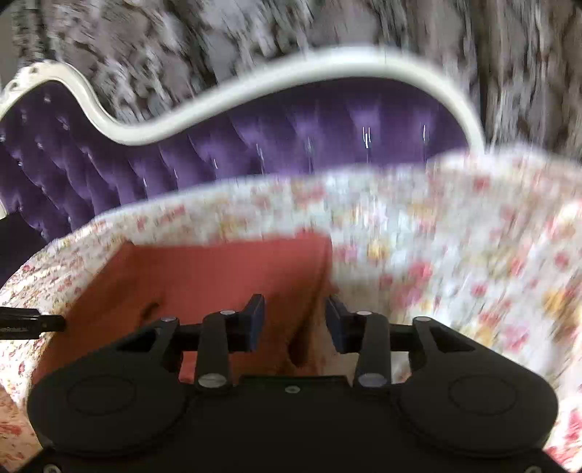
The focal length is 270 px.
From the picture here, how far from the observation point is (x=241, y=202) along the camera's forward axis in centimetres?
44.1

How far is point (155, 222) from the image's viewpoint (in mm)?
460

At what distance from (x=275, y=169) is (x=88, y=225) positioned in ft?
1.695

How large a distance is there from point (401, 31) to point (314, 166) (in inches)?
13.84

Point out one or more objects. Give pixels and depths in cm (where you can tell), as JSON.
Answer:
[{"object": "pants", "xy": [218, 276]}, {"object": "bedspread", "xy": [454, 254], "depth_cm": 23.5}]

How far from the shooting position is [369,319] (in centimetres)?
9.0

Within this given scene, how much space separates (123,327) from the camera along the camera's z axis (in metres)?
0.204

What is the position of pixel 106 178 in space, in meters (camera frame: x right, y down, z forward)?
(-0.487, -0.154, 0.572)

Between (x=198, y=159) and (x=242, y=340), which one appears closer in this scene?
(x=242, y=340)

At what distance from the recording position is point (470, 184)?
1.103 ft

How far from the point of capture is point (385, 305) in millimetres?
213

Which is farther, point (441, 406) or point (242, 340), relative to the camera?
point (242, 340)

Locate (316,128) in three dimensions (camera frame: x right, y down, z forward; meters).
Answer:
(0.040, -0.187, 0.441)

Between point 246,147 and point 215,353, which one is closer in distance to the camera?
point 215,353

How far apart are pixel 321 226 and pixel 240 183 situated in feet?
0.748

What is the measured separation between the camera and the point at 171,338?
2.97 inches

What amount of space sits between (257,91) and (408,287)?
1.397 ft

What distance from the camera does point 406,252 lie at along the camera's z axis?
25.8 centimetres
